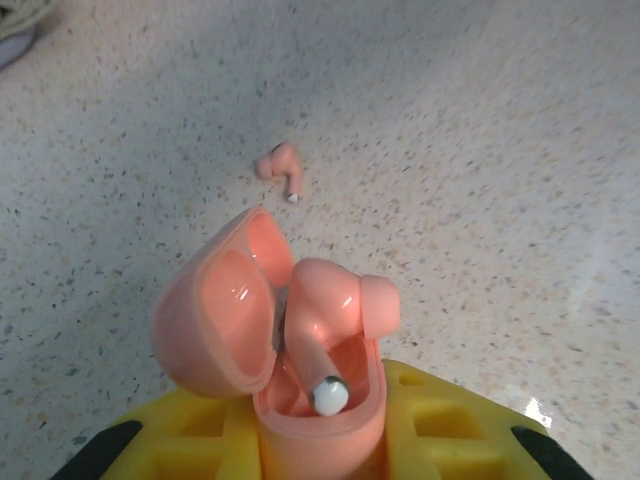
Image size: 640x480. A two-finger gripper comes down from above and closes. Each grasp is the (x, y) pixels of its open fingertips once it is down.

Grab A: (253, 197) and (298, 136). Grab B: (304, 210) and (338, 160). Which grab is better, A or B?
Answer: A

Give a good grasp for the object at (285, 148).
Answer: [[269, 196], [292, 140]]

